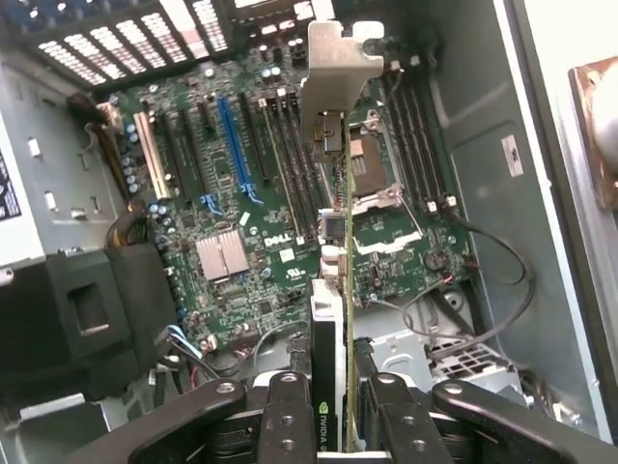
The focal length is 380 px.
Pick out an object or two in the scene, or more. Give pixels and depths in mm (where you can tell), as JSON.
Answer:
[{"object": "motherboard", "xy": [232, 242], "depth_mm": 383}, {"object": "gpu", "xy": [331, 262]}]

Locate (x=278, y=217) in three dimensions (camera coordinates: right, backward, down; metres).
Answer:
(-0.030, -0.391, -0.020)

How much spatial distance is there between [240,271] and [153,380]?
5.01 inches

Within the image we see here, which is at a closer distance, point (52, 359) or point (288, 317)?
point (52, 359)

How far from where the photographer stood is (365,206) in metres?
0.382

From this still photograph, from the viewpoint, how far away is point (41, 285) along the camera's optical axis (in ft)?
0.788

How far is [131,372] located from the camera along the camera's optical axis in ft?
0.904

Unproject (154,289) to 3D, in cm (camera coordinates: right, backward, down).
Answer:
(-13.4, -33.1, 4.6)

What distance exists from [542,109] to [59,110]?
1.196ft

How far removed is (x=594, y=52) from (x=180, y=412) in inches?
20.65

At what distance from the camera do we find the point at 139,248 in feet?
1.080

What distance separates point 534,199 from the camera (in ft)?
0.892

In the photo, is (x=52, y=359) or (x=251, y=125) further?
(x=251, y=125)

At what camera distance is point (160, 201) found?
385mm

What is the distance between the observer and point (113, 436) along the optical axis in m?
0.079

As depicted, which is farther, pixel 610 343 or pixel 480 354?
pixel 480 354

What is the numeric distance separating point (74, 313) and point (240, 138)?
0.721ft

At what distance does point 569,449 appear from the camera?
0.074 metres
